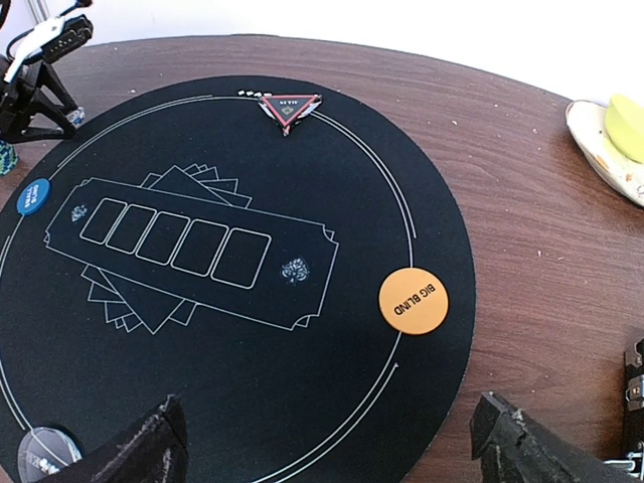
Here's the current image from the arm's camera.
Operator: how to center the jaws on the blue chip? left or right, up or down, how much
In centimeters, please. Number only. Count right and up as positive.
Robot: [-31.9, 1.8]
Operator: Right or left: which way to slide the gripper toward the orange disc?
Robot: right
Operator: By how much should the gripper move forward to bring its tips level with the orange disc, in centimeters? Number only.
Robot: 12.7
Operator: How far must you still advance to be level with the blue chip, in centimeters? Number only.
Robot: 20.2
